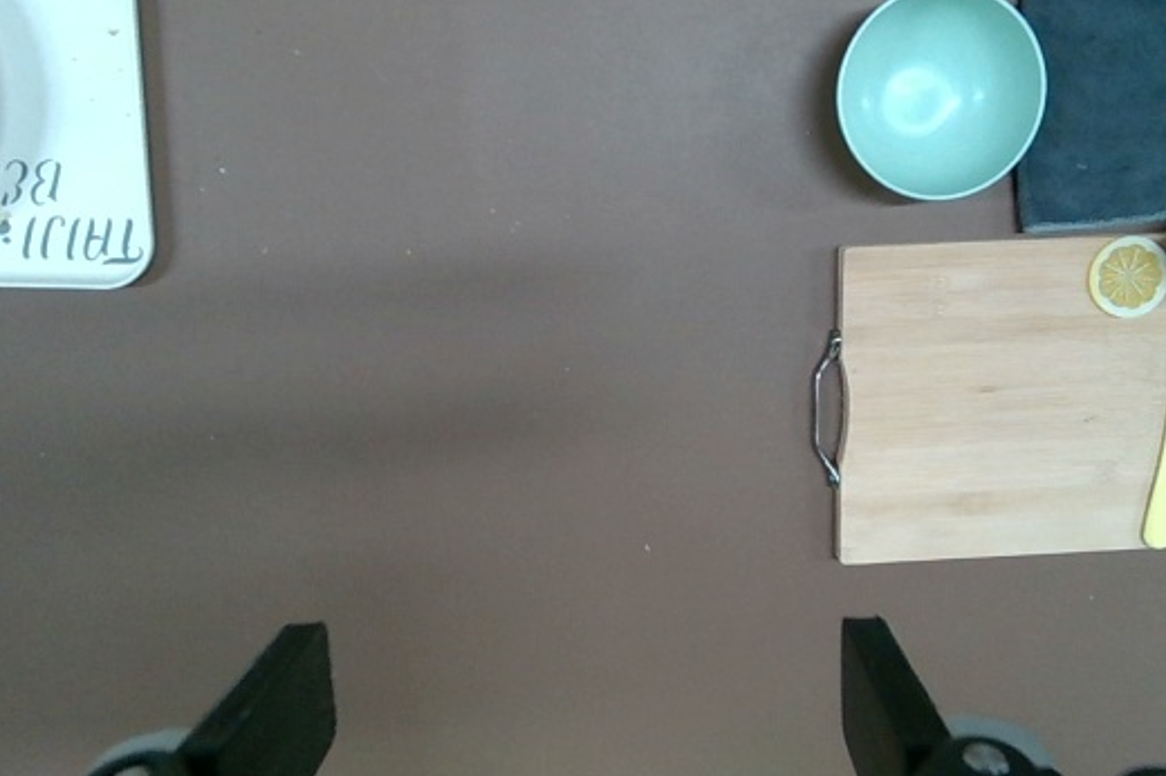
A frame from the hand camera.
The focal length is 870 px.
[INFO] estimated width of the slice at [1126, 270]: 2.3 inches
